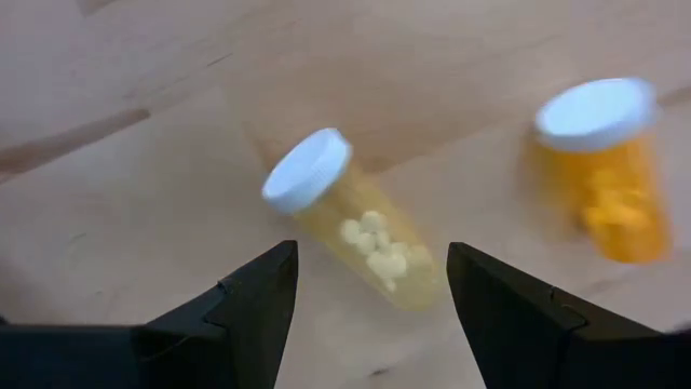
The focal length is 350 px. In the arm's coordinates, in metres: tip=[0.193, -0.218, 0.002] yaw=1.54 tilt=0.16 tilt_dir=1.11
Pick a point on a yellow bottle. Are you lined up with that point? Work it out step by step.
Yellow bottle: at (356, 220)
Going straight down, the gripper lands at: (372, 240)
Offset right in the picture ≈ -0.004 m
Offset up in the picture ≈ 0.007 m
Picture right, in the arm's axes = (cos(yaw), sin(yaw)) = (cos(1.54), sin(1.54)) = (0.031, 1.000)
Picture up, in the arm's axes = (-sin(yaw), cos(yaw)) = (-1.000, 0.031)
Move = offset right × picture right + offset up × picture up = -0.004 × (0.031, 1.000) + 0.007 × (-1.000, 0.031) = (-0.007, -0.004) m
Goal = tip + move = (0.193, -0.218) + (-0.007, -0.004) = (0.186, -0.222) m
Length of the move = √((-0.007)² + (-0.004)²) = 0.008 m
Lined up (within 0.02 m)? 0.008 < 0.02, so yes
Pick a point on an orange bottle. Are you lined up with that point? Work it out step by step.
Orange bottle: at (605, 168)
Going straight down, the gripper lands at: (372, 240)
Offset right in the picture ≈ 0.075 m
Offset up in the picture ≈ 0.025 m
Picture right, in the arm's axes = (cos(yaw), sin(yaw)) = (cos(1.54), sin(1.54)) = (0.031, 1.000)
Picture up, in the arm's axes = (-sin(yaw), cos(yaw)) = (-1.000, 0.031)
Move = offset right × picture right + offset up × picture up = 0.075 × (0.031, 1.000) + 0.025 × (-1.000, 0.031) = (-0.023, 0.076) m
Goal = tip + move = (0.193, -0.218) + (-0.023, 0.076) = (0.170, -0.142) m
Length of the move = √((-0.023)² + 0.076²) = 0.079 m
Lined up (within 0.02 m)? 0.079 ≥ 0.02, so no
